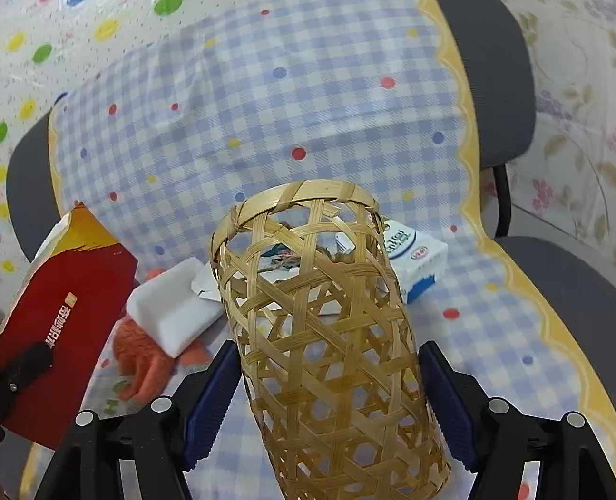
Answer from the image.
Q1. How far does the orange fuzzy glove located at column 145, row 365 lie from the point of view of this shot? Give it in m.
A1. It's 0.217 m away.

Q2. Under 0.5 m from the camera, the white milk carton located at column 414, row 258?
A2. yes

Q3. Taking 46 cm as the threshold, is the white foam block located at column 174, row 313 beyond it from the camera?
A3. no

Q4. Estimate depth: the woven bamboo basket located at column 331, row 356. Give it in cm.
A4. It's 8.9 cm away.

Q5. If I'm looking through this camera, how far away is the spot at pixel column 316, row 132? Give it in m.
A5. 0.304 m, roughly.

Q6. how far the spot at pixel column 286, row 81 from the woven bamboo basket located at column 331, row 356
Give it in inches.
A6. My estimate is 11.7 in.

